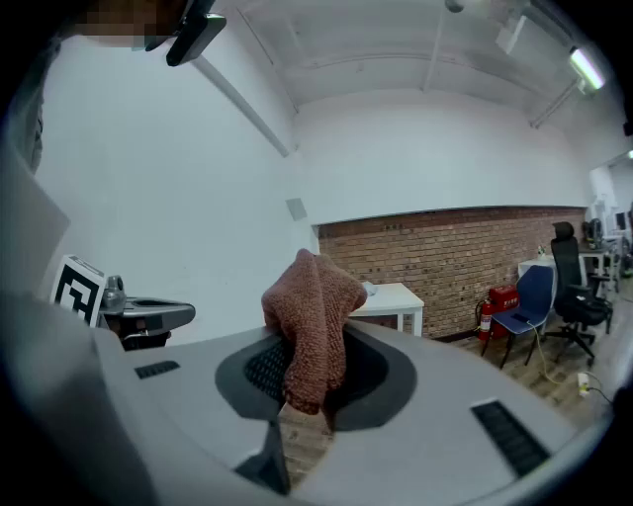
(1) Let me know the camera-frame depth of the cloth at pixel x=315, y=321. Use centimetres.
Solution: 8.1
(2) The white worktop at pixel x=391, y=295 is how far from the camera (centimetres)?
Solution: 107.5
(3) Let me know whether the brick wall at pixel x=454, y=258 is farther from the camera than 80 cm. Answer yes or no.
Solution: Yes.
